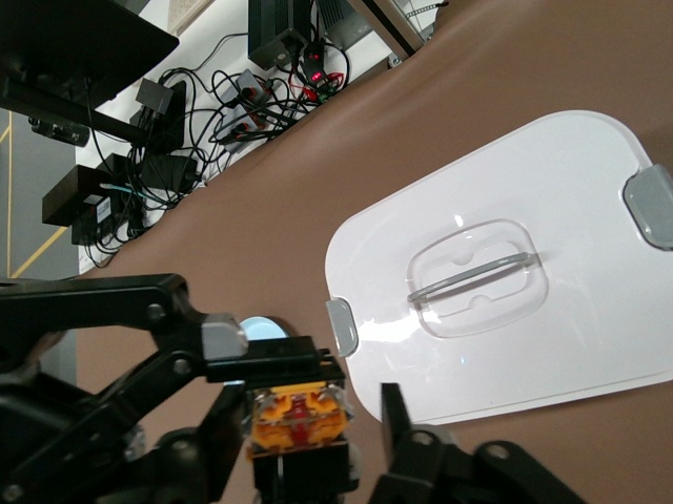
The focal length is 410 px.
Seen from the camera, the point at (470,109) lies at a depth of 0.562 m.
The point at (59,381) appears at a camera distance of 0.178 m.
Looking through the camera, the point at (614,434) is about 0.426 m away.
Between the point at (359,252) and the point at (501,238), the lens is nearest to the point at (501,238).
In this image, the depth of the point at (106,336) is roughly 1.064 m.
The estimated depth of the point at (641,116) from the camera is 0.448 m.
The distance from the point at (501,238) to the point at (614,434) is 0.256 m.
